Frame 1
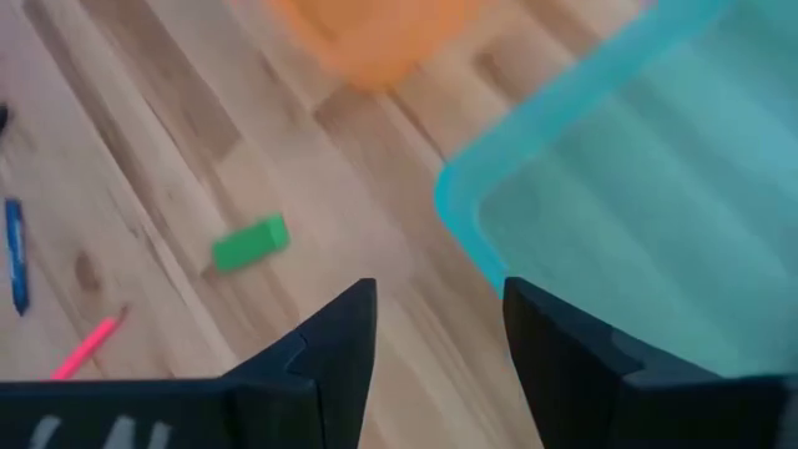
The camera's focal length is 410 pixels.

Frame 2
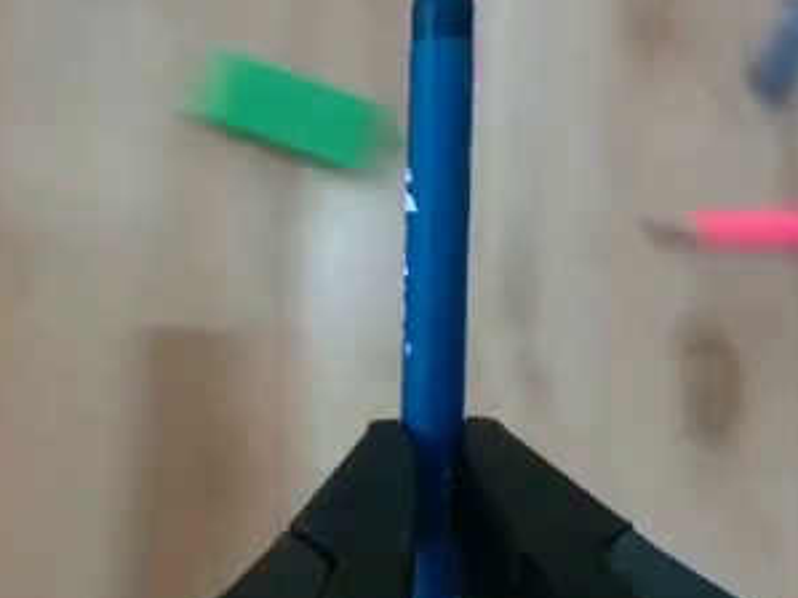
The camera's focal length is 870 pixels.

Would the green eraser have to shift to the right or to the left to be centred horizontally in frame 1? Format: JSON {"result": "right"}
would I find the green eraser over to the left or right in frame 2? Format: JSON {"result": "left"}
